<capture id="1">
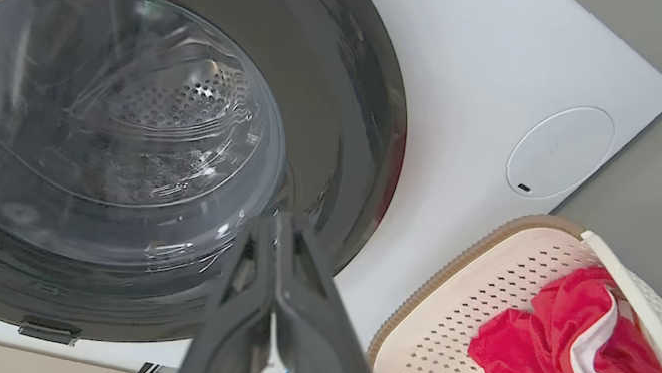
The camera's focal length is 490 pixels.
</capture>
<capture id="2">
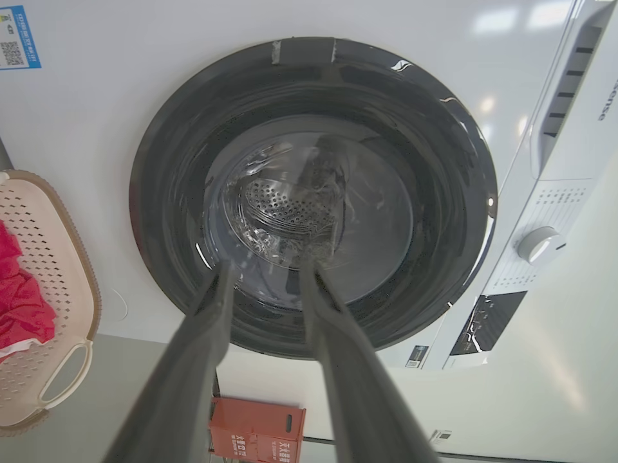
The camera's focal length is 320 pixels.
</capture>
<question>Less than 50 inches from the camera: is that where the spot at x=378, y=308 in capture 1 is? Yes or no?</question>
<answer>Yes.</answer>
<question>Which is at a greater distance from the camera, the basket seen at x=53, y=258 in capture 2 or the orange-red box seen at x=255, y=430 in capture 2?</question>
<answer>The orange-red box.</answer>
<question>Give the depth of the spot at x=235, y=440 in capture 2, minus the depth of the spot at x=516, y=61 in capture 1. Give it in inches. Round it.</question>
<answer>51 inches.</answer>
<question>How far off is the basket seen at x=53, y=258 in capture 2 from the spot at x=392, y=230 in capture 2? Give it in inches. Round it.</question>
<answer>22 inches.</answer>
